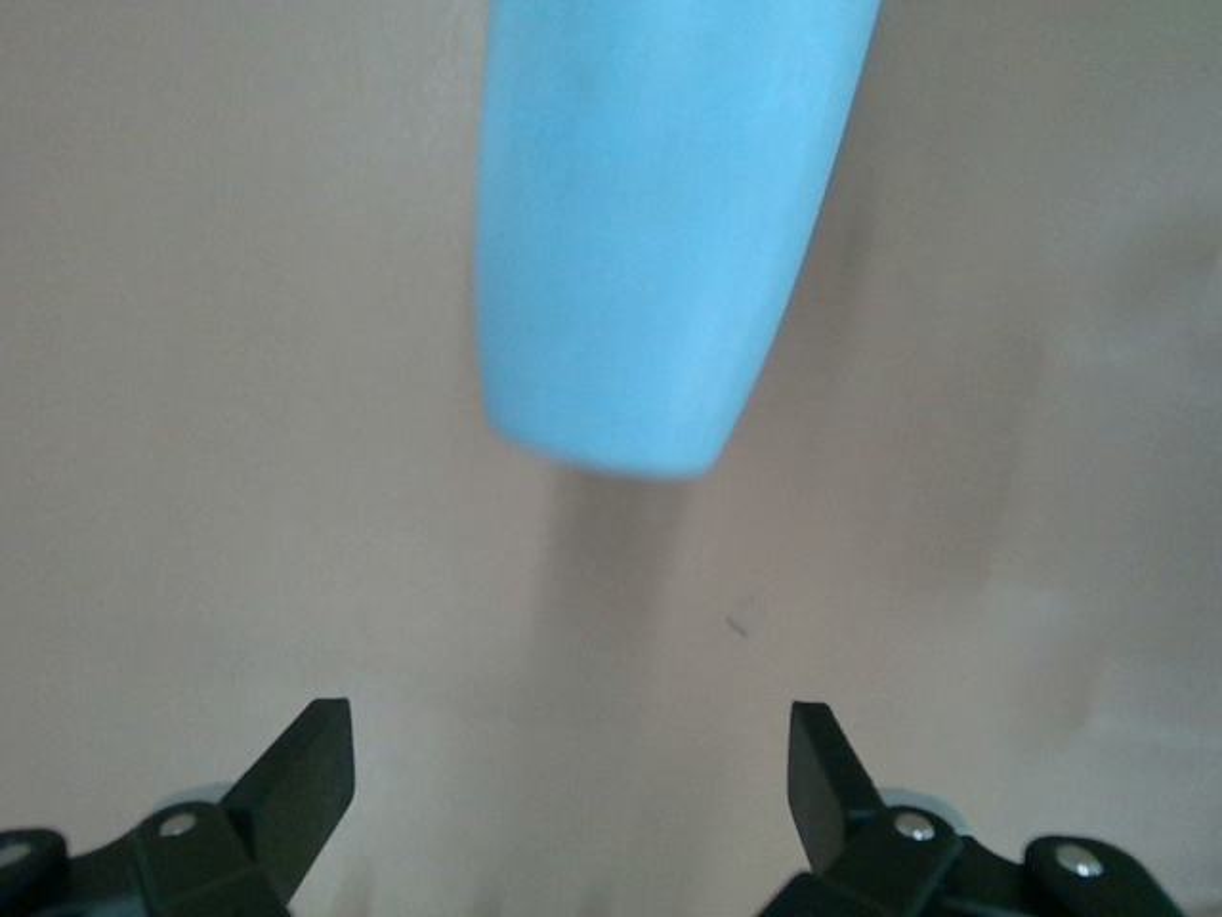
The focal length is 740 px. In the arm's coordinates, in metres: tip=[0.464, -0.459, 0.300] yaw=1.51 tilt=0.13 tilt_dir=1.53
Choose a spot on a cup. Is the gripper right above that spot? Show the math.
Cup: pixel (659, 230)
Going straight down, the gripper lands at: (536, 526)
Error right in the picture ≈ 0.028 m
Error up in the picture ≈ 0.119 m
Picture right, in the arm's axes = (cos(yaw), sin(yaw)) = (cos(1.51), sin(1.51)) = (0.061, 0.998)
Picture up, in the arm's axes = (-sin(yaw), cos(yaw)) = (-0.998, 0.061)
Move = error right × picture right + error up × picture up = 0.028 × (0.061, 0.998) + 0.119 × (-0.998, 0.061) = (-0.117, 0.035) m
Goal = tip + move = (0.464, -0.459) + (-0.117, 0.035) = (0.347, -0.424) m
Length of the move = √((-0.117)² + 0.035²) = 0.122 m
Lined up (within 0.02 m)? 0.122 ≥ 0.02, so no
